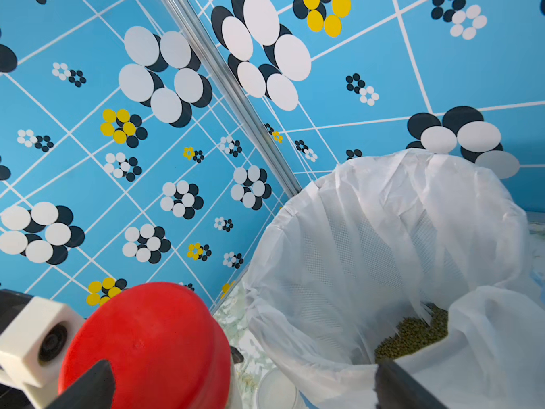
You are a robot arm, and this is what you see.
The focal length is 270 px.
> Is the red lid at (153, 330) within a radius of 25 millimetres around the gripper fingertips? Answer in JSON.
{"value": false}
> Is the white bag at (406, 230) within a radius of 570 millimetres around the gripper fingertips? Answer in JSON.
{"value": true}
